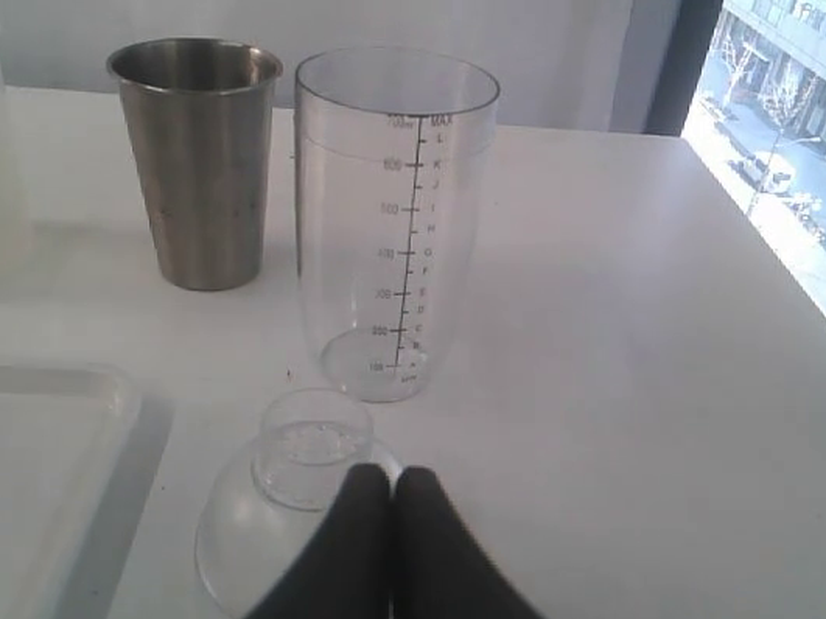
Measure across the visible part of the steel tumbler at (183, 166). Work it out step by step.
Actual size ≈ 14.0 cm
Edges: (171, 281), (198, 37)
Size in the image = √((198 - 171)² + (281 - 37)²) = 245 px
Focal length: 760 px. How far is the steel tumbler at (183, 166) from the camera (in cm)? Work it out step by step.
Depth = focal length × actual size / size in the image = 760 × 14.0 / 245 = 43.4 cm
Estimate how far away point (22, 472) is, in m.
0.34
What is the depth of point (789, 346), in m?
0.45
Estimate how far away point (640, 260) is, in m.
0.53
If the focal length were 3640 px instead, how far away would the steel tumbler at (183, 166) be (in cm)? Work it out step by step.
Depth = focal length × actual size / size in the image = 3640 × 14.0 / 245 = 208.0 cm
